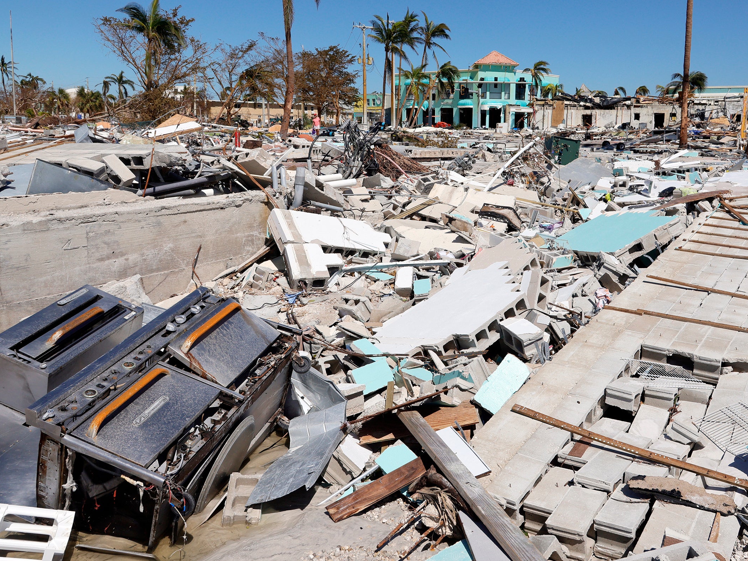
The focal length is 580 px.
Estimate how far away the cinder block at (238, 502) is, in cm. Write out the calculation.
Edge pixels: (239, 472), (239, 523)
Real size ≈ 35.9 cm
Size in pixels = 523 - 472 = 51 px
Depth = focal length · real size / size in pixels = 580 · 35.9 / 51 = 408.3 cm
